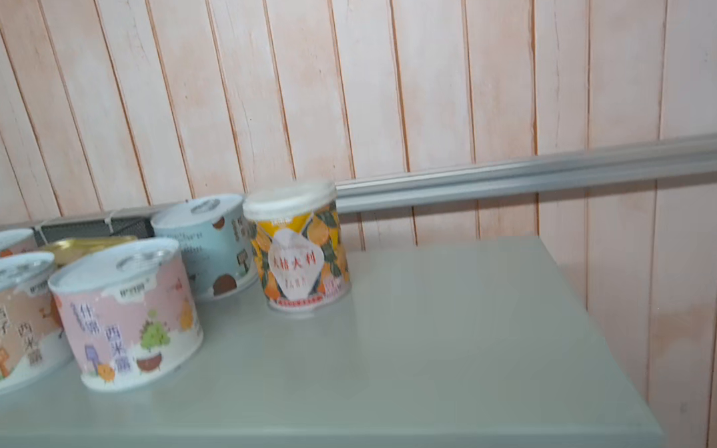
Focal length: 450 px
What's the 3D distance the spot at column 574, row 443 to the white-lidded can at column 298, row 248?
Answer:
180 mm
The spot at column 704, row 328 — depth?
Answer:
530 mm
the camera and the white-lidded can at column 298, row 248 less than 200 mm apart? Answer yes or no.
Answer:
No
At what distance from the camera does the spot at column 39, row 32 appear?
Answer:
539 mm
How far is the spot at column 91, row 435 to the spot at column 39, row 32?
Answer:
521 mm
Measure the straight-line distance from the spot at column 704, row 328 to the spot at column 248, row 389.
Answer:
546 mm
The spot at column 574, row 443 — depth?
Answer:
181 mm
